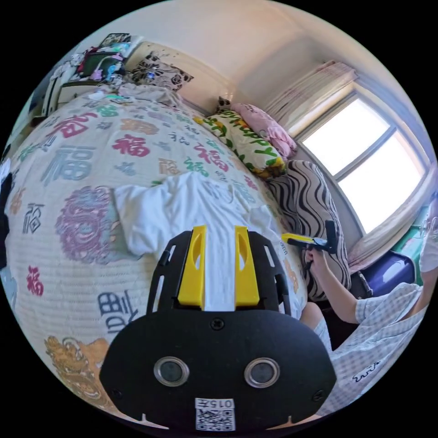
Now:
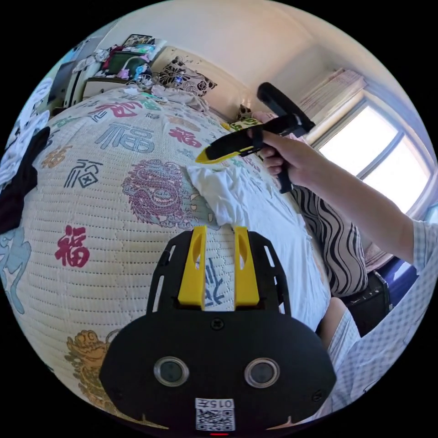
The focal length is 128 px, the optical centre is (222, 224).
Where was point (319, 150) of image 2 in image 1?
[303, 143]
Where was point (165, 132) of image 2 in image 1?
[108, 145]
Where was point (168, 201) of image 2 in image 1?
[89, 236]
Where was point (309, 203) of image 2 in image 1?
[288, 200]
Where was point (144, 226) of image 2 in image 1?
[71, 263]
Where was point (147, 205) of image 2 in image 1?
[73, 243]
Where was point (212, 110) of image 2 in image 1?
[189, 103]
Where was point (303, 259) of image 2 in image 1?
hidden
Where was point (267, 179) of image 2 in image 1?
[236, 177]
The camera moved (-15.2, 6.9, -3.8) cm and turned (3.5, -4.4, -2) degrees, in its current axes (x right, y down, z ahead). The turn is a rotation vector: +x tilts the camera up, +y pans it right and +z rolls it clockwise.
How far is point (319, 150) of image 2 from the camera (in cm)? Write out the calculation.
Match in image 1: (303, 143)
Lens distortion: too large to triangulate
Estimated depth ≈ 141.6 cm
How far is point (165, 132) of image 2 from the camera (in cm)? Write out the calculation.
Match in image 1: (108, 145)
Lens distortion: too large to triangulate
Estimated depth ≈ 37.1 cm
